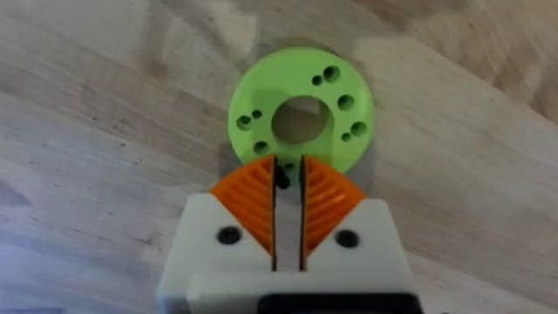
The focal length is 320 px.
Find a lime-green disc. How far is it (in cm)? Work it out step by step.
Pixel: (301, 71)
Edge pixels: (228, 114), (372, 114)
Apparent span = 372 − 228 = 144 px
True span ≈ 8.9 cm
Depth = focal length × true span / apparent span = 320 × 8.9 / 144 = 19.8 cm
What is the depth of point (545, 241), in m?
0.28
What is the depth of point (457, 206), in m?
0.25
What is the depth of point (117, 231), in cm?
23.2
